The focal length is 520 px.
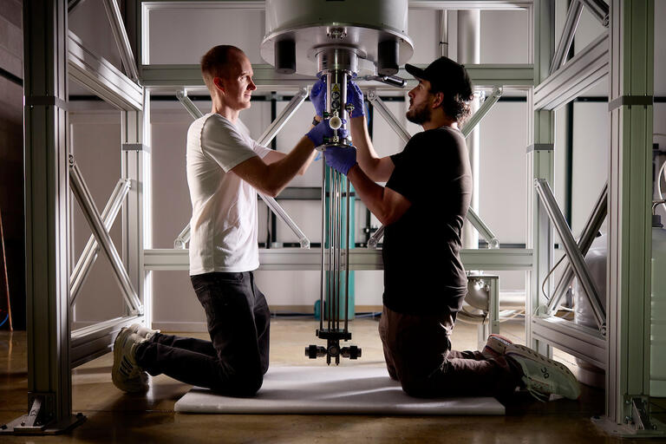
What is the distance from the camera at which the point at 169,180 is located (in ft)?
16.1

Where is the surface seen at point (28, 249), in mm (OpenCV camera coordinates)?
(-1205, 108, 2057)

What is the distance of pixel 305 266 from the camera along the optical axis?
3129 mm

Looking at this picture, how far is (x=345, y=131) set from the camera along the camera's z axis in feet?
7.51

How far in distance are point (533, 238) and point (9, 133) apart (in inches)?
196

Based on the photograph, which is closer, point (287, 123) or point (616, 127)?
point (616, 127)

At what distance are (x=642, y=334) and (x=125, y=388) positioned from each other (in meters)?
2.34

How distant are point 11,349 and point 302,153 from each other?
305 centimetres

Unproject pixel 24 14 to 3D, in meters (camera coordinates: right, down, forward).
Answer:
(-1.21, -0.82, 2.05)

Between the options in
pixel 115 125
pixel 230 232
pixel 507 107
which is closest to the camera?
pixel 230 232

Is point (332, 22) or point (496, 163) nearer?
point (332, 22)

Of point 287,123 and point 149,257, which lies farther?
point 287,123

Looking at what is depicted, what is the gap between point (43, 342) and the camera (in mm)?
2080

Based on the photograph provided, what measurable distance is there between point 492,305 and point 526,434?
4.17 ft

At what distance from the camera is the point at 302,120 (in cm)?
564

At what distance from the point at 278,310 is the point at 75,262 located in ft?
6.86

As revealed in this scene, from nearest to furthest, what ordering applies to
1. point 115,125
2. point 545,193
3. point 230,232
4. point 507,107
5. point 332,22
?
point 332,22
point 230,232
point 545,193
point 115,125
point 507,107

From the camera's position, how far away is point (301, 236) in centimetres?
323

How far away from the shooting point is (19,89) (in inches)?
209

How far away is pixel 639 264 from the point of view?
204 centimetres

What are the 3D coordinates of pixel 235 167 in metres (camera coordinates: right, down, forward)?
(-0.43, -0.24, 2.29)

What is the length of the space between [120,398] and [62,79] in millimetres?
1499

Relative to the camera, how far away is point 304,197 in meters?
5.60
